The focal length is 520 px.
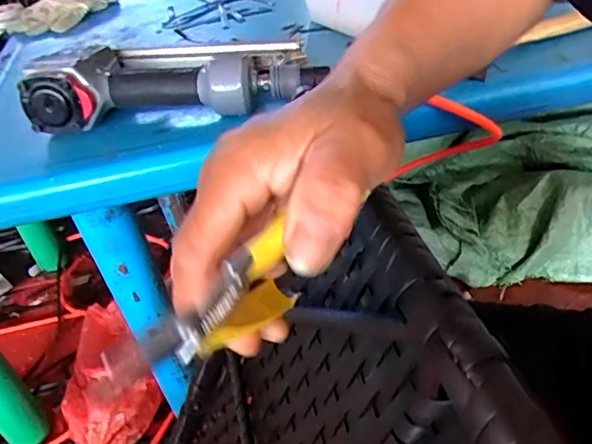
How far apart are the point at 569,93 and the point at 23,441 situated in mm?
846

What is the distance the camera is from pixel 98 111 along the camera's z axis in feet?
1.480

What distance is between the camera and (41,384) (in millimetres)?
891

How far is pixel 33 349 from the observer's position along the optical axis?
955 millimetres

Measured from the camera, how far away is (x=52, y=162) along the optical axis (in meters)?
0.437

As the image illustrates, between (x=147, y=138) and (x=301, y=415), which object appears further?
(x=147, y=138)

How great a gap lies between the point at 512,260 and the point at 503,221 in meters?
0.071

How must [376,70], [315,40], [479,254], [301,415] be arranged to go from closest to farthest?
[376,70] < [301,415] < [315,40] < [479,254]

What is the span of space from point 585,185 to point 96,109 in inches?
31.10

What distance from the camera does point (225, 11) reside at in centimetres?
73.0

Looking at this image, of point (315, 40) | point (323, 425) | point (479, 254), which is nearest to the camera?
point (323, 425)

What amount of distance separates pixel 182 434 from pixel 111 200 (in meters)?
0.245

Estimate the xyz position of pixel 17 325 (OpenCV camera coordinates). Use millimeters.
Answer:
(-550, 204, 1018)

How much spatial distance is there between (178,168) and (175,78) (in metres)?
0.088

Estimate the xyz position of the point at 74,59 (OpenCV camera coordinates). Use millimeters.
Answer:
(-199, -146, 463)

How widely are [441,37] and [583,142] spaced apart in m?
0.837

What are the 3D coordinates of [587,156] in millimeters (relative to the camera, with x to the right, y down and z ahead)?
(511, -116, 905)

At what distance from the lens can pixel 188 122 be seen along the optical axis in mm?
473

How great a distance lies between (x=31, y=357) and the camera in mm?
938

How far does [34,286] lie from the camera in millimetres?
1103

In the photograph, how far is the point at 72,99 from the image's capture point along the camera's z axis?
0.438 metres

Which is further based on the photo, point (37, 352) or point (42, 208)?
point (37, 352)

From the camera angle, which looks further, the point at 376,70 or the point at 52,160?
the point at 52,160
